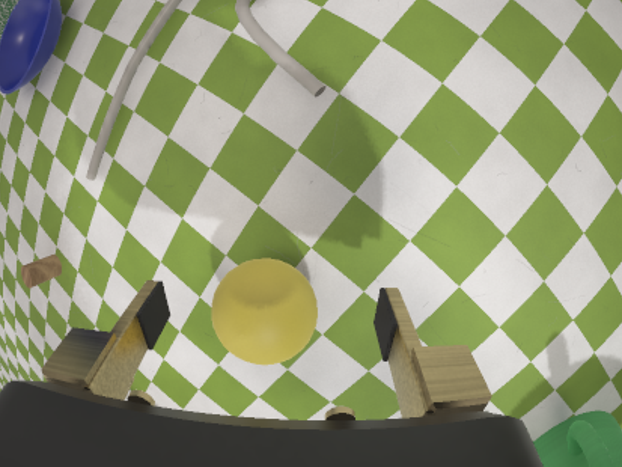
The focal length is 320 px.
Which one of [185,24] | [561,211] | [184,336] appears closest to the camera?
[561,211]

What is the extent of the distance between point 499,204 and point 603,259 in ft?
0.209

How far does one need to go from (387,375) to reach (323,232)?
76mm

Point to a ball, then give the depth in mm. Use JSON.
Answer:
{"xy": [264, 311], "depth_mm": 103}

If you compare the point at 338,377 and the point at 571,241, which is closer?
the point at 571,241

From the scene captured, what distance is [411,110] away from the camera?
11.6 cm

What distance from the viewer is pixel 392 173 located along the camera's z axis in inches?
4.82

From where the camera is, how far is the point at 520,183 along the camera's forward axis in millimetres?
110

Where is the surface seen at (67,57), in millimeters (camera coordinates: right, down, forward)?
(-158, -126, 147)

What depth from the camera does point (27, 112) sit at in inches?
6.48

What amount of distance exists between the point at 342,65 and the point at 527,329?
14.0 cm

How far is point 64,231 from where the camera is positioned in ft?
0.570

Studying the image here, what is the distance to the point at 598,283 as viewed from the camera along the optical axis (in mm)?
106

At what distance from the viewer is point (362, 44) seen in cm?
11.4

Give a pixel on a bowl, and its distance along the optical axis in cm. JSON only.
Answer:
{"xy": [29, 38], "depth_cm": 14.7}

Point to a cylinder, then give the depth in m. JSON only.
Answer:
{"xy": [41, 270], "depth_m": 0.164}

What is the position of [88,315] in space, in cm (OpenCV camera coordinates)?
(-16.1, 5.5, 18.4)

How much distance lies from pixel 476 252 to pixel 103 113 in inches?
8.03

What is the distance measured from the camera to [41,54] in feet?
0.422

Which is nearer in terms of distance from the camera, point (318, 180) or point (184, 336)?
point (318, 180)
